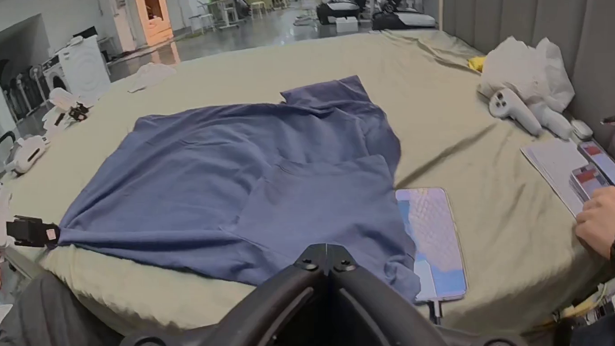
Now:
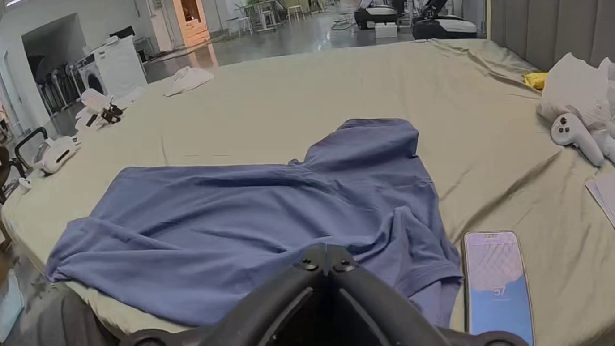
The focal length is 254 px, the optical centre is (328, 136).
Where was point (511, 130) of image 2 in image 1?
[449, 106]
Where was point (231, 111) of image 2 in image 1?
[191, 101]
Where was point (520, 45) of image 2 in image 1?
[469, 34]
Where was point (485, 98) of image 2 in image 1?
[428, 79]
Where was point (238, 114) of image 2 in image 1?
[197, 103]
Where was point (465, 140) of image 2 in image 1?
[403, 115]
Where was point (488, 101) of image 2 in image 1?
[430, 82]
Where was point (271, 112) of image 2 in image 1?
[227, 99]
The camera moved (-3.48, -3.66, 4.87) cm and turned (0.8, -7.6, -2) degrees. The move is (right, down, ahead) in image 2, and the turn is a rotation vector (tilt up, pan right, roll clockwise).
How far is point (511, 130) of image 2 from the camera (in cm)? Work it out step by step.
In image 1: (449, 106)
Lens distortion: too large to triangulate
Depth by eye ~ 41.7 cm
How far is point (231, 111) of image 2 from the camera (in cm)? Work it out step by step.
In image 1: (191, 101)
Lens distortion: too large to triangulate
Depth by eye ~ 67.3 cm
